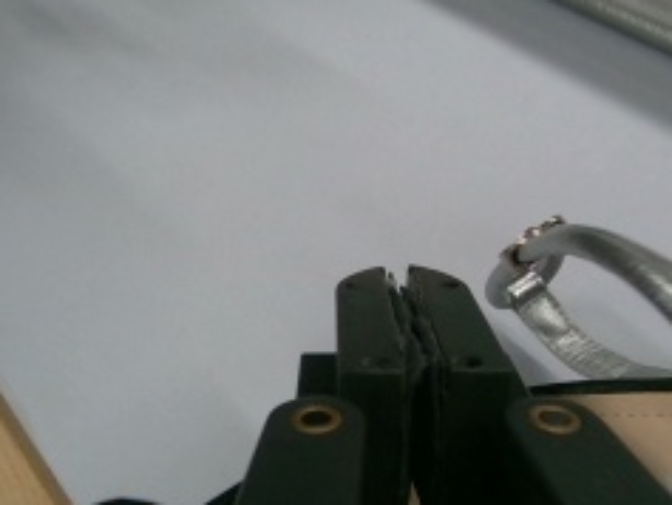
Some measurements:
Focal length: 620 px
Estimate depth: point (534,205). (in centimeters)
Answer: 21.4
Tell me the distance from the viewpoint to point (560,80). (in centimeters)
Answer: 25.7
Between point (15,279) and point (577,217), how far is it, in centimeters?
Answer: 18.8
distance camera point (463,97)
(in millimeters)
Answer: 252
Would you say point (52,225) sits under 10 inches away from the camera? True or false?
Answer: true
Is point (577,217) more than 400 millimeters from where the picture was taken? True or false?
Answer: false
